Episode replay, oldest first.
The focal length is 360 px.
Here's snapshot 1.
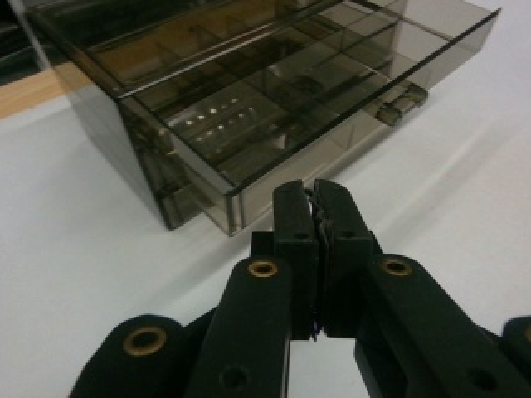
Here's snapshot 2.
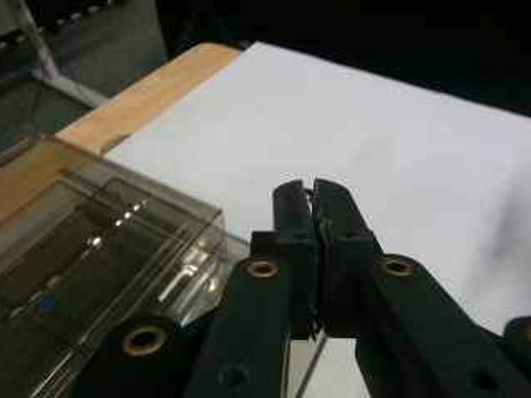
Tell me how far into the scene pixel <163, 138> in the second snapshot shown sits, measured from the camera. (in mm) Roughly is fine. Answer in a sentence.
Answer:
The distance from the camera to pixel <163, 138> in the second snapshot shown is 373 millimeters.
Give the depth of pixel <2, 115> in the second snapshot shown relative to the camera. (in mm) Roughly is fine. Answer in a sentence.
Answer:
As far as I can tell, pixel <2, 115> in the second snapshot shown is 1495 millimeters from the camera.
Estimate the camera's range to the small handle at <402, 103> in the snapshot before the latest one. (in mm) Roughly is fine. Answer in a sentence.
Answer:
The depth of the small handle at <402, 103> in the snapshot before the latest one is 190 millimeters.
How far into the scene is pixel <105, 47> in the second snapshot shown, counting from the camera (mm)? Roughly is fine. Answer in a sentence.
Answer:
Looking through the camera, pixel <105, 47> in the second snapshot shown is about 1881 millimeters away.
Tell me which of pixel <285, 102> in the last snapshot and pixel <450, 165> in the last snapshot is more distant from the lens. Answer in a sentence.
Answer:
Ranking pixel <285, 102> in the last snapshot and pixel <450, 165> in the last snapshot by depth, the farther comes out as pixel <285, 102> in the last snapshot.
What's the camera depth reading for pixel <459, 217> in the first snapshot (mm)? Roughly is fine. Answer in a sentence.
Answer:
The picture puts pixel <459, 217> in the first snapshot at a depth of 245 millimeters.
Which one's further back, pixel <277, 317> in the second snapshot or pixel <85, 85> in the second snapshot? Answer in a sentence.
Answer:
Of pixel <277, 317> in the second snapshot and pixel <85, 85> in the second snapshot, the more remote from the camera is pixel <85, 85> in the second snapshot.
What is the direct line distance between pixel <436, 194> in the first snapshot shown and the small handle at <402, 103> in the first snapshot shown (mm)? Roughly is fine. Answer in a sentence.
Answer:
A straight line from pixel <436, 194> in the first snapshot shown to the small handle at <402, 103> in the first snapshot shown would be 98 millimeters long.
